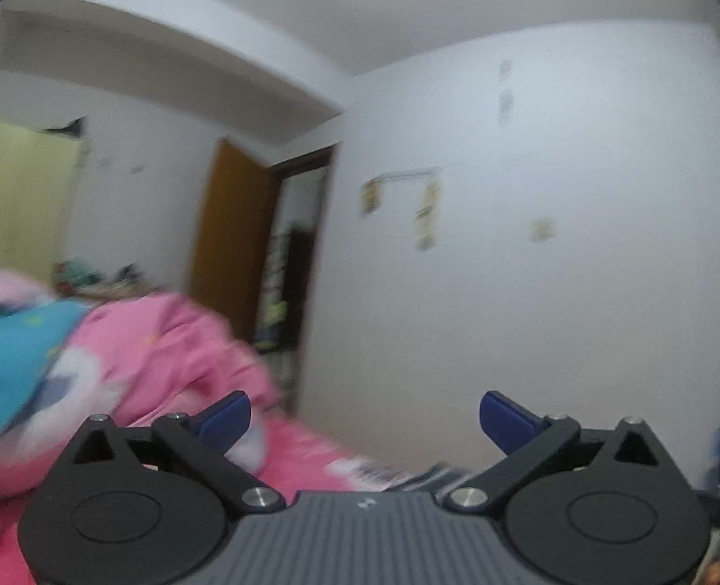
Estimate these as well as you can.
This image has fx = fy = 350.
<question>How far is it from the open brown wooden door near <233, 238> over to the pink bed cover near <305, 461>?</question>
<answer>1.91m</answer>
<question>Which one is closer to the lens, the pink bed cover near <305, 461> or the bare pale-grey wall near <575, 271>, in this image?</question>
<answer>the pink bed cover</answer>
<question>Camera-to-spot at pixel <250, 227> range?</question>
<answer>2.58m</answer>
